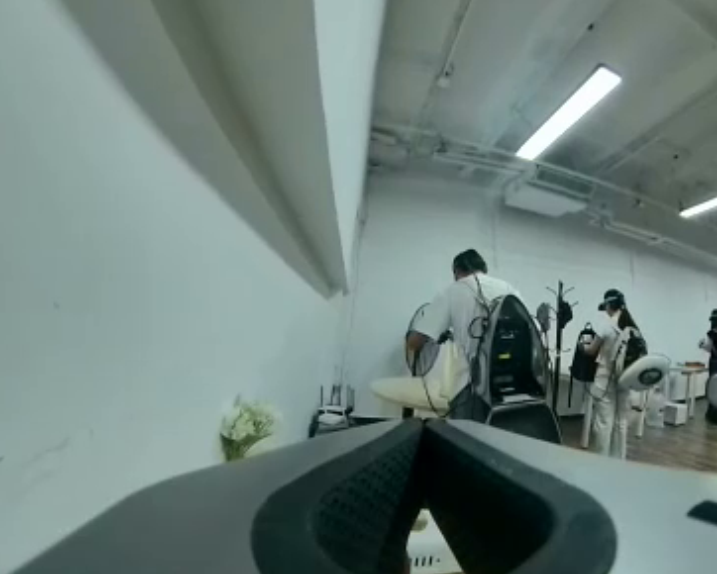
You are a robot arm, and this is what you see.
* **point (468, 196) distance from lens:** 356 cm
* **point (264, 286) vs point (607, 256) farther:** point (607, 256)
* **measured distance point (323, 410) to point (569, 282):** 344 cm
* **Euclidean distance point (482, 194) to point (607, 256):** 214 cm
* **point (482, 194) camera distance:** 356 cm
